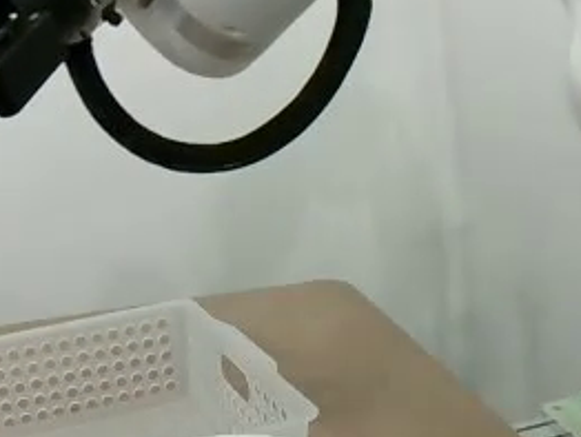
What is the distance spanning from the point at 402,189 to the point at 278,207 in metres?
0.221

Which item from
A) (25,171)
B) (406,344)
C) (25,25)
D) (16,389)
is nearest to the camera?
(25,25)

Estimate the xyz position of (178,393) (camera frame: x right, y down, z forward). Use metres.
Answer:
(-0.078, 0.123, 0.551)

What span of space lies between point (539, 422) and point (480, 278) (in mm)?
700

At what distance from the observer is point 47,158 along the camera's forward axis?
1249 mm

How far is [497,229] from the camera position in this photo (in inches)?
56.36

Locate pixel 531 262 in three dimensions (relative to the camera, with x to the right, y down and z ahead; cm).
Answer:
(44.9, 7.2, 145.1)

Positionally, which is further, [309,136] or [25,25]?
[309,136]

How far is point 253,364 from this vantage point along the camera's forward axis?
17.43 inches

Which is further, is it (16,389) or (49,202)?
(49,202)

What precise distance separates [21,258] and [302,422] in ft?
3.310

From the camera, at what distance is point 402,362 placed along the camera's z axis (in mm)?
609

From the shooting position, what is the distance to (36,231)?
1270 mm

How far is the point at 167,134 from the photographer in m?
1.282

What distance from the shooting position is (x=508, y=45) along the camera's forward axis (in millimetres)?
1333

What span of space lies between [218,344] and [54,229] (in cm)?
85.7

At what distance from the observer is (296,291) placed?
2.550ft

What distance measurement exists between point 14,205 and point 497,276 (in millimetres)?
866

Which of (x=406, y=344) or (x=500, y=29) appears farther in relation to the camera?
(x=500, y=29)

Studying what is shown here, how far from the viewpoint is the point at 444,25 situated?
1.345 meters

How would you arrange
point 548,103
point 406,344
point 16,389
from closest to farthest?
point 16,389 → point 406,344 → point 548,103

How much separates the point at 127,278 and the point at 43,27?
964mm

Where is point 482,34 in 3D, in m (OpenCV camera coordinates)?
(0.331, -0.317, 1.331)
